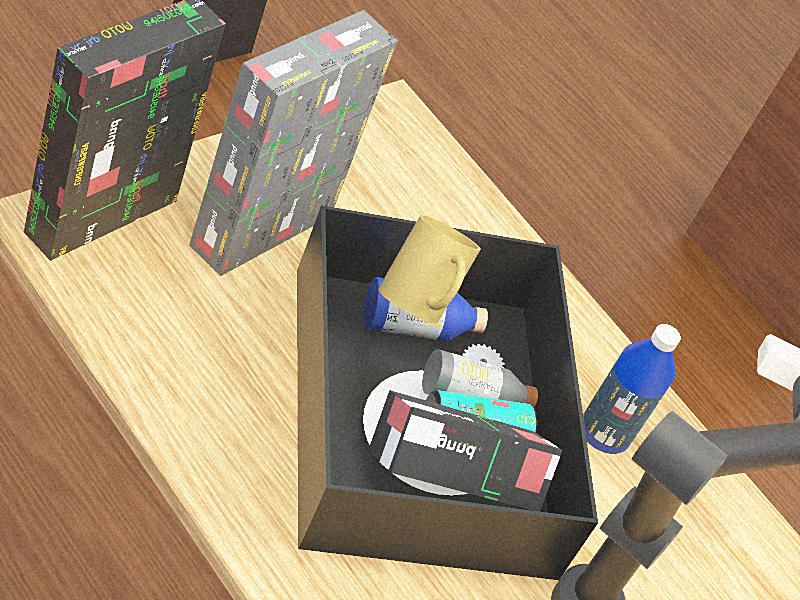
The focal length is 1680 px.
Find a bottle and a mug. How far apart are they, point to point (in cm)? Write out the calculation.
Bottle: pixel (474, 379), depth ≈ 192.7 cm
Mug: pixel (429, 269), depth ≈ 191.3 cm
Difference in the image plane ≈ 13.6 cm
Depth difference = 192.7 - 191.3 = 1.4 cm
Straight-line distance = √(difference in the image plane² + depth difference²) = √(13.6² + 1.4²) = 13.7 cm
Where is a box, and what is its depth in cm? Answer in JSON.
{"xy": [290, 139], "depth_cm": 190.1}
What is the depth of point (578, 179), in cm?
369.9
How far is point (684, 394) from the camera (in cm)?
337.1
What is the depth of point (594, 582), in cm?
179.8
